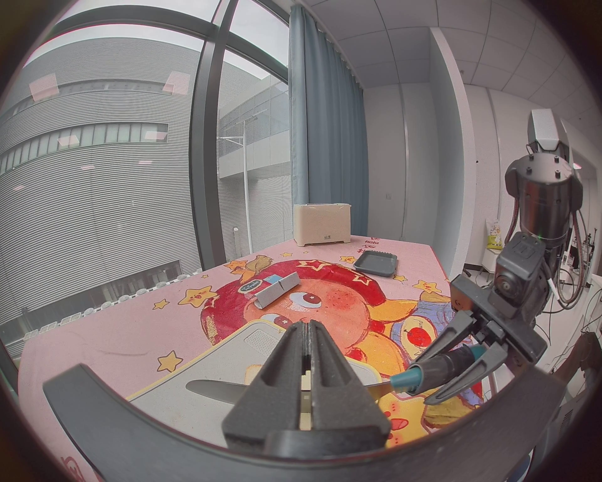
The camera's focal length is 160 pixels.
<question>What's the range from the camera to the surface at (172, 269) (cm)?</question>
<answer>68.0 centimeters.</answer>
<question>What's the range from the camera to the surface at (320, 277) (cm)?</question>
<answer>38.4 centimeters.</answer>
<question>What's the range from the camera to the surface at (408, 134) (cm)?</question>
<answer>196.6 centimeters.</answer>
<question>What's the range from the camera to the surface at (221, 308) (cm)?</question>
<answer>26.6 centimeters.</answer>
<question>What's the range from the camera to the surface at (232, 212) (cm)?</question>
<answer>89.3 centimeters.</answer>
<question>What's the range from the camera to the surface at (272, 179) (cm)?</question>
<answer>111.4 centimeters.</answer>
<question>Please determine how far apart the surface at (384, 190) and the surface at (221, 308) are. (Unit: cm)</question>
<answer>277.7 centimeters.</answer>
<question>What depth does the camera see the surface at (384, 190) at (cm)?</question>
<answer>240.8 centimeters.</answer>
